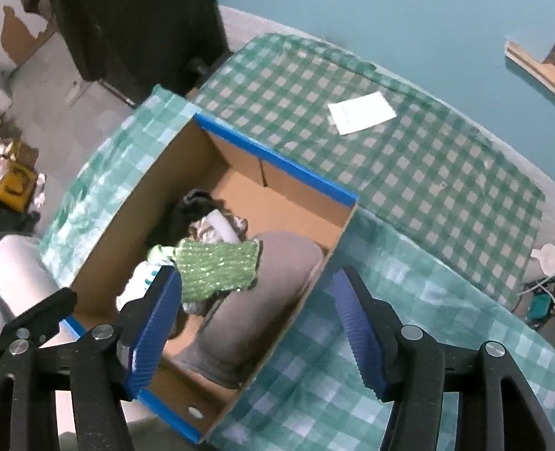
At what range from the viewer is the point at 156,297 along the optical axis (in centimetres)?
10.0

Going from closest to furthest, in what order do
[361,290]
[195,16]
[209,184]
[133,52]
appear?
[361,290]
[209,184]
[133,52]
[195,16]

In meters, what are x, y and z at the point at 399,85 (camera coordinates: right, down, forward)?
(0.385, -0.420, 0.814)

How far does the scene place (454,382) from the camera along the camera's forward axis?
73 mm

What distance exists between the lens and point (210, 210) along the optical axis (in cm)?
38.8

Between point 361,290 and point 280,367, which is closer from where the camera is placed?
point 361,290

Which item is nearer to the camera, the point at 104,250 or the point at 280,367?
the point at 104,250

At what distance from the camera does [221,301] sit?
0.36m

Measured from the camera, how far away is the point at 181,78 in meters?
1.11

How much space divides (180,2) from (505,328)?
125.4 centimetres

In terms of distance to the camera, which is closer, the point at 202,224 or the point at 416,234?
the point at 202,224

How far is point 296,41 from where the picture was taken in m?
0.89

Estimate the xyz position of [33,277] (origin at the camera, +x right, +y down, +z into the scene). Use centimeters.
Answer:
(-73.8, 18.1, 70.4)

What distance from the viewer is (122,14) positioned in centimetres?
67.3

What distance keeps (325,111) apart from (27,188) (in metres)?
1.49

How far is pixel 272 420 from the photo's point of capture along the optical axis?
0.34 meters

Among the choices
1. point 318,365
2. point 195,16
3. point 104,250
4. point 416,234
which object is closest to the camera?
point 104,250

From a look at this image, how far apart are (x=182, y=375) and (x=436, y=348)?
0.37 metres

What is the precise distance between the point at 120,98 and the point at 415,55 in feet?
4.71

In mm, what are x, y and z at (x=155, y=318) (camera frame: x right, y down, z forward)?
(-40, 32, 92)

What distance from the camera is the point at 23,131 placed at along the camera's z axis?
1408 millimetres

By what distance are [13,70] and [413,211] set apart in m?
3.09

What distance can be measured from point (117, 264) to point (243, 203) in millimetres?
196
